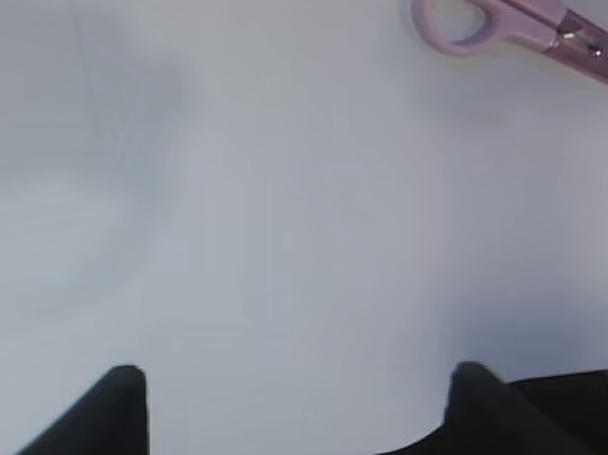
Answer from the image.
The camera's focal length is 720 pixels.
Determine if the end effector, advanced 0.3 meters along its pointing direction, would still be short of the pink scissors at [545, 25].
no
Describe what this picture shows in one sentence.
A pair of pink-handled scissors lies partly in view at the top right of a mostly bare, pale grey-white surface, with dark gripper fingers at the bottom edge.
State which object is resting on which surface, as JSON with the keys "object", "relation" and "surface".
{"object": "scissors", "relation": "on", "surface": "pale grey-white tabletop"}
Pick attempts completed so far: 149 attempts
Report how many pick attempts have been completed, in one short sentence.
149 pick attempts have been completed so far.
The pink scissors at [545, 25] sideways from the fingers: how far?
0.098 meters to the right
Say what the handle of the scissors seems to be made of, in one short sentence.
The handle seems to be made of plastic.
